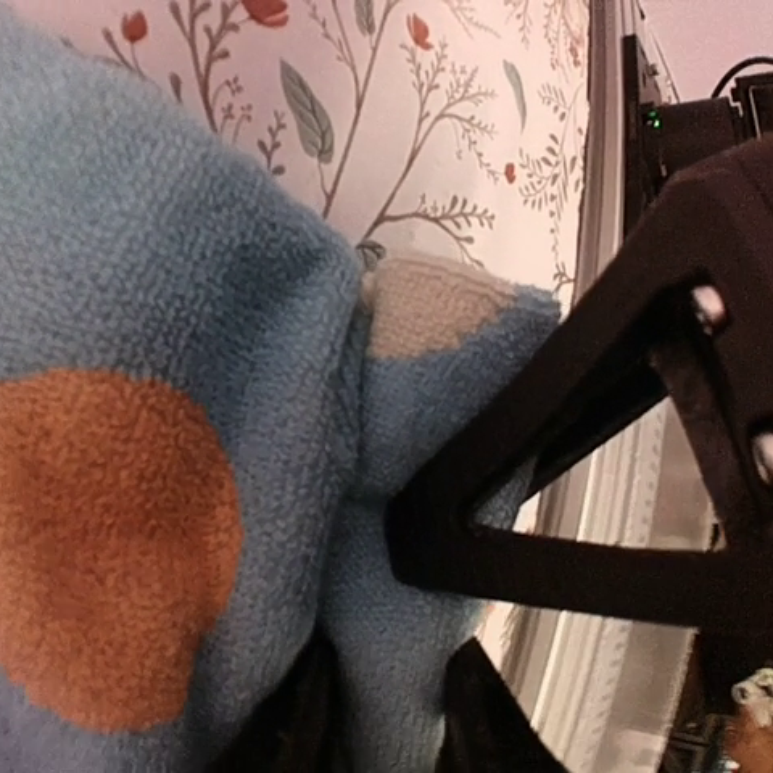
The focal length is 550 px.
Right now, the towel at 158,406 is 6 centimeters from the gripper tips.
